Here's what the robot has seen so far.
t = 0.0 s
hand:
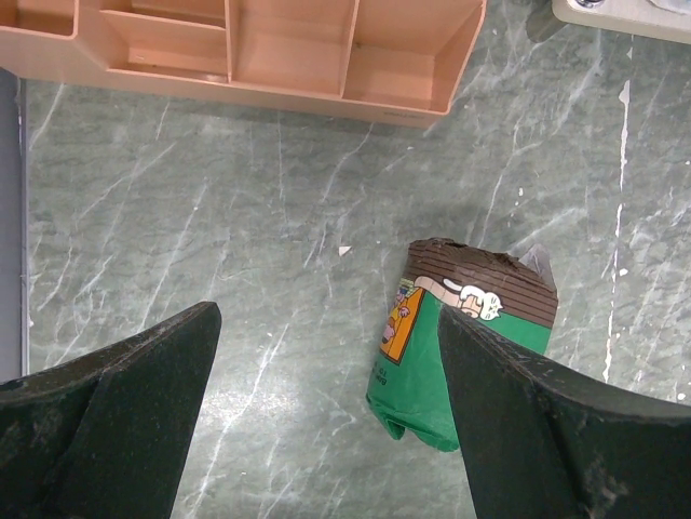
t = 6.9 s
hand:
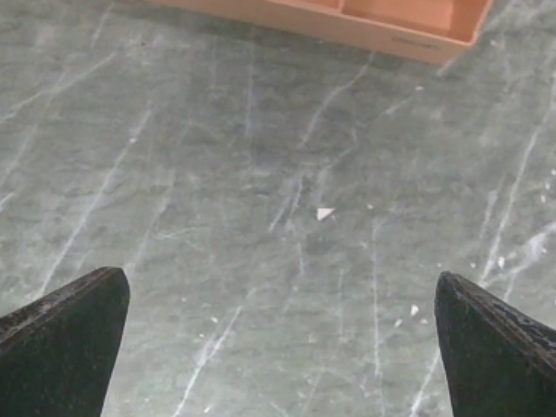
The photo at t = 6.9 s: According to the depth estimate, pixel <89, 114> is 361 mm from the camera.
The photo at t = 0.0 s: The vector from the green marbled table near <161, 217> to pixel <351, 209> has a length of 153 mm.
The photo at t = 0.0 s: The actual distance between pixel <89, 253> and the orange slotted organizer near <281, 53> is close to 215 mm.
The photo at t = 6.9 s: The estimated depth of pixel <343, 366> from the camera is 372 mm.
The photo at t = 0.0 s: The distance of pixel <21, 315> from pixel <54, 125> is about 148 mm.
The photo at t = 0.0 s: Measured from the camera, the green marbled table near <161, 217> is 335 mm away.
